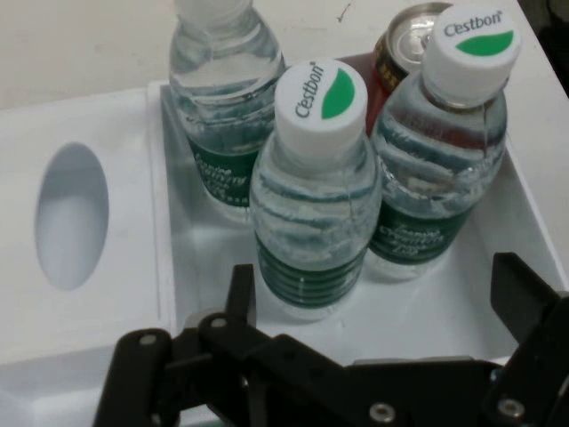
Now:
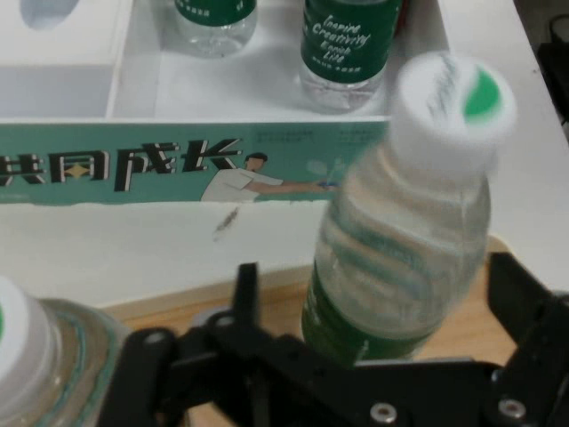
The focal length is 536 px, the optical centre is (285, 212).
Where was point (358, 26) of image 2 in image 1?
[437, 232]
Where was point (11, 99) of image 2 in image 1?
[55, 372]
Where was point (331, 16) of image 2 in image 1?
[404, 225]
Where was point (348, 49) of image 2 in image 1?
[423, 246]
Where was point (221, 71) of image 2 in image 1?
hidden
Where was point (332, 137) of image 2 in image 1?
hidden
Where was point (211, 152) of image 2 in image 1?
hidden
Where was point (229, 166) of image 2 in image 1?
hidden
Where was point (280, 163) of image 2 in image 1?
hidden
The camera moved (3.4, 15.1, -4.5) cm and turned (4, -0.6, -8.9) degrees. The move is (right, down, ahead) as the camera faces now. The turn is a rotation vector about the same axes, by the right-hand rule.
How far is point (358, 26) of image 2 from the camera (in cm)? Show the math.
In image 1: (437, 232)
Lens distortion: small
Without the rotation = (437, 232) rotated by (-4, 0.6, 8.9) degrees = (436, 294)
Parallax in y = 294 − 26 = 268 px
Pixels from centre = 294 − 212 = 82 px
Depth = (focal length × move down − pixels from centre × move ahead) / parallax = (536 × 15.1 − 82 × (-4.5)) / 268 = (8093.6 − (-369)) / 268 = 8462.6 / 268 = 31.6 cm
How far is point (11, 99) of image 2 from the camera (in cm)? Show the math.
In image 1: (55, 372)
Lens distortion: small
Without the rotation = (55, 372) rotated by (-4, 0.6, 8.9) degrees = (32, 375)
Parallax in y = 375 − 99 = 276 px
Pixels from centre = 375 − 212 = 163 px
Depth = (focal length × move down − pixels from centre × move ahead) / parallax = (536 × 15.1 − 163 × (-4.5)) / 276 = (8093.6 − (-733.5)) / 276 = 8827.1 / 276 = 32.0 cm
